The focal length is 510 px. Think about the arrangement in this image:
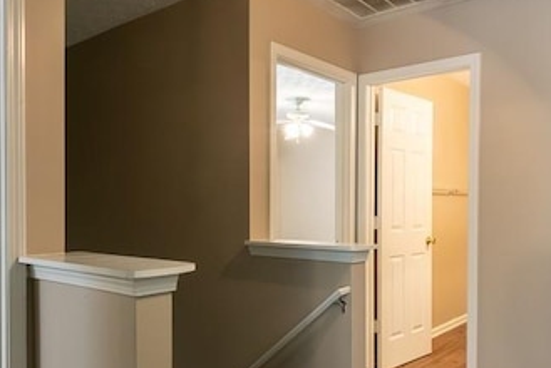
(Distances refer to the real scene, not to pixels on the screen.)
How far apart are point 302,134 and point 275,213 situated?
2420mm

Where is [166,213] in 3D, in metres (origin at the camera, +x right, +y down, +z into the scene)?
(-0.70, 0.20, 3.32)

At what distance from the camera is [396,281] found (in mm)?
3659

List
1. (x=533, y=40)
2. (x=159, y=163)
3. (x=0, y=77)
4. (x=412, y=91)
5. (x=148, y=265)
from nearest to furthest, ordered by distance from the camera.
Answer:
(x=148, y=265) < (x=0, y=77) < (x=533, y=40) < (x=159, y=163) < (x=412, y=91)

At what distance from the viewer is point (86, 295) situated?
5.15 feet

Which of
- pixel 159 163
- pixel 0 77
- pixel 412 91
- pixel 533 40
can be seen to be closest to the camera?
pixel 0 77

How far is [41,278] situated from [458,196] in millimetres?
4279

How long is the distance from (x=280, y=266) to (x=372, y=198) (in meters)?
1.07

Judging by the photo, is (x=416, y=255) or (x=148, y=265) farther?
(x=416, y=255)

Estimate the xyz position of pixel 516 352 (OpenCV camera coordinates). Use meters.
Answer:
(1.38, 0.96, 2.80)

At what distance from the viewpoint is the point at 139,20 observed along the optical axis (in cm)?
358

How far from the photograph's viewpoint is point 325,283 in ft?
8.20

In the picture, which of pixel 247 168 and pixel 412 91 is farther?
pixel 412 91

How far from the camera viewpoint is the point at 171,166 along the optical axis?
10.8 ft

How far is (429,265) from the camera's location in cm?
403

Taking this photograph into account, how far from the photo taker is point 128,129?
3.66 m

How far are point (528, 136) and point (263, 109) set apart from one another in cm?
149

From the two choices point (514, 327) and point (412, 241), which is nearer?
point (514, 327)

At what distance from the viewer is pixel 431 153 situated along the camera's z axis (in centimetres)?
410

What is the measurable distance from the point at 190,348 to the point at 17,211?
169 cm

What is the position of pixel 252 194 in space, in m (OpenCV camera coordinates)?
(-0.13, 0.07, 2.84)

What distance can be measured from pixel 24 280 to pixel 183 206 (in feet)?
4.77

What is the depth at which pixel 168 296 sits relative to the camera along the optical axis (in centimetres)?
148
